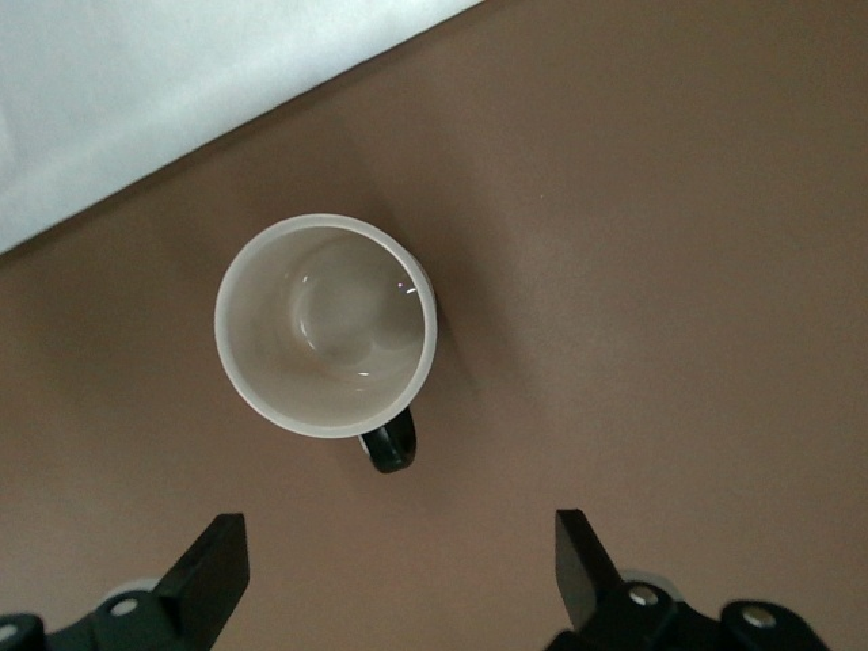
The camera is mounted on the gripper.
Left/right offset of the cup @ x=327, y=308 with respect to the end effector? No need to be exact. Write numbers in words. fifty-two millimetres to the left
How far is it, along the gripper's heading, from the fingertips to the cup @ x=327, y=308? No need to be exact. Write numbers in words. one hundred fifty millimetres
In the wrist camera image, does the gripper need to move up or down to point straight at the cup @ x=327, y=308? up
